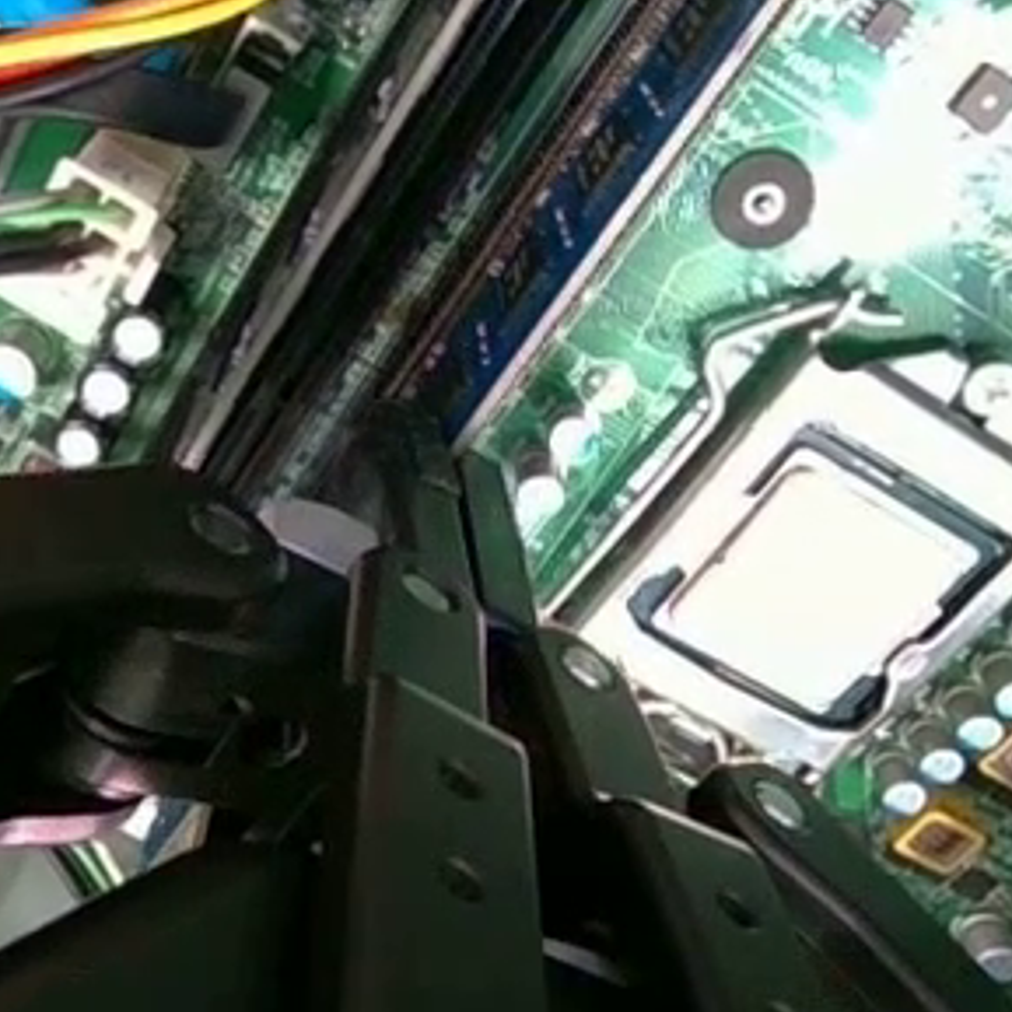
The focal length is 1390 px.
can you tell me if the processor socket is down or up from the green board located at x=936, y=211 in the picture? down
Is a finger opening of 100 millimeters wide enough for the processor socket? Yes.
